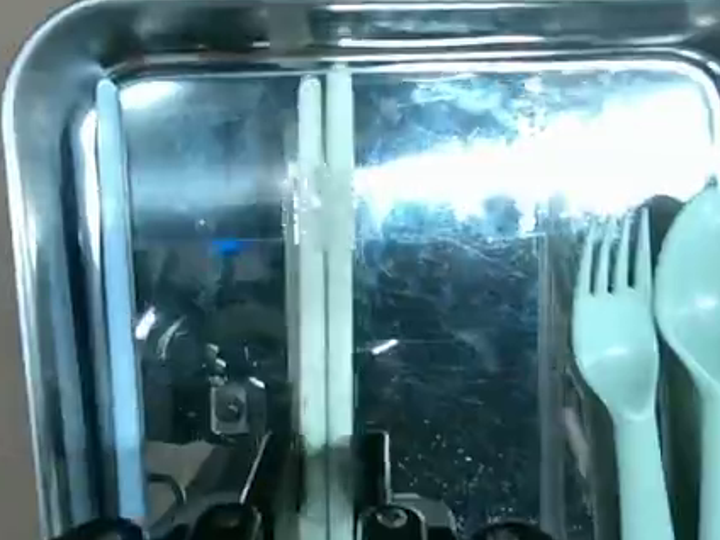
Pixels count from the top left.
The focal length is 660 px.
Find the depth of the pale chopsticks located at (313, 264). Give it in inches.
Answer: 6.4 inches
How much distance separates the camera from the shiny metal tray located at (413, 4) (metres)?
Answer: 0.161 metres
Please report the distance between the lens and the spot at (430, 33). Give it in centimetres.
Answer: 17.2 centimetres
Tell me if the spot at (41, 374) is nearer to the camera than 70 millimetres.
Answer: no
